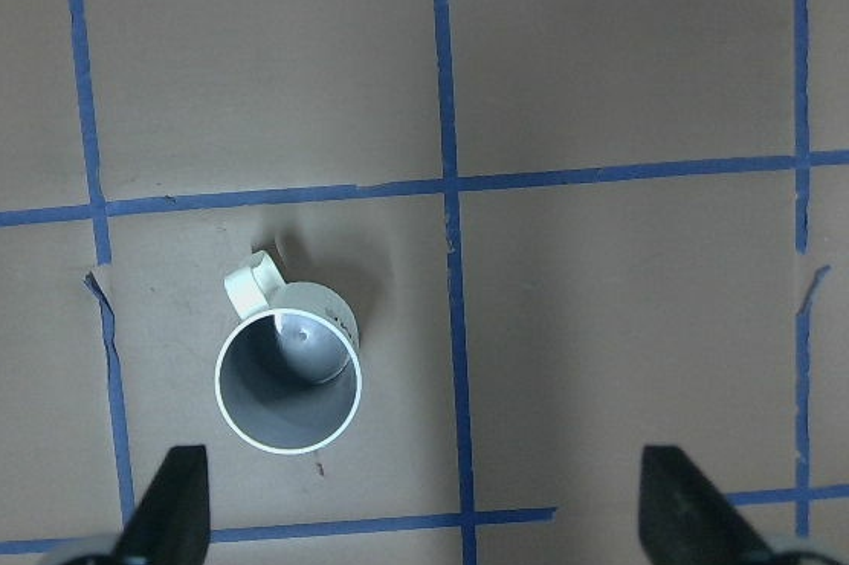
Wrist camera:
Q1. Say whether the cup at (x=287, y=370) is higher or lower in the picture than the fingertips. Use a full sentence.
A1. The cup at (x=287, y=370) is higher in the picture.

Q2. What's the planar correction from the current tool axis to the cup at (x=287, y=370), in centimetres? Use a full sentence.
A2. The sideways and vertical offset from the gripper's axis to the cup at (x=287, y=370) is 7 centimeters to the left and 9 centimeters down.

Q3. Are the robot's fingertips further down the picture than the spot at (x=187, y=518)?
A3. No.

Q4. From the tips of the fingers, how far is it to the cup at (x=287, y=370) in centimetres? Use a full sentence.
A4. From the fingertips, the distance to the cup at (x=287, y=370) comes to 34 centimeters.

